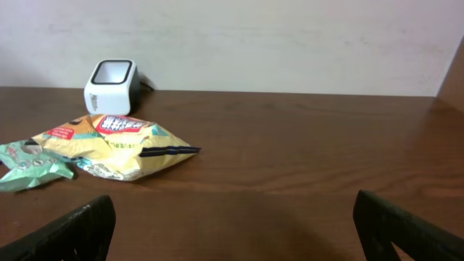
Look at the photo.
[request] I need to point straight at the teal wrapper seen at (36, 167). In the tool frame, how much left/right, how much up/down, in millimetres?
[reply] 259 mm to the left and 104 mm down.
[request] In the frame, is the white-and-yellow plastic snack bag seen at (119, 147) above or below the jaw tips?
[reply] Above.
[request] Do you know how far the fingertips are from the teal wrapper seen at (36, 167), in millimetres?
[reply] 336 mm.
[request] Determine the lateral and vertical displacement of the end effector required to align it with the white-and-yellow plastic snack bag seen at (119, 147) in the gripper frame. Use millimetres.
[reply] 155 mm to the left and 87 mm down.
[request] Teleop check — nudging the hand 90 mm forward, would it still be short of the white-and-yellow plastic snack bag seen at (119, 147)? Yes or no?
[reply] Yes.
